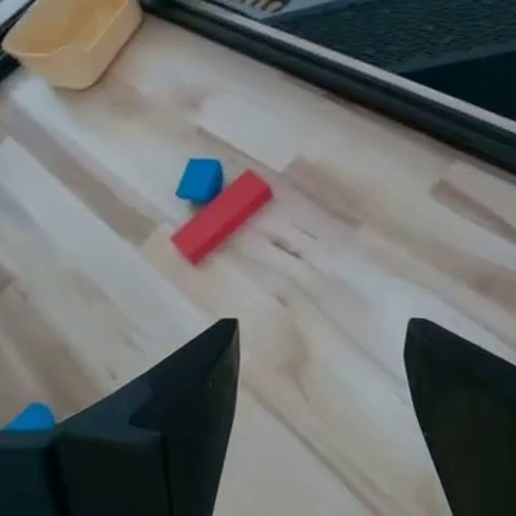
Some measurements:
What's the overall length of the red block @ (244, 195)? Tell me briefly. That's around 3.5 inches.
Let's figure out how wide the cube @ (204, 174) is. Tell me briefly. Around 1.4 inches across.
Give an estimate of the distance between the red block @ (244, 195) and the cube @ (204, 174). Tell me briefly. My estimate is 1.7 inches.
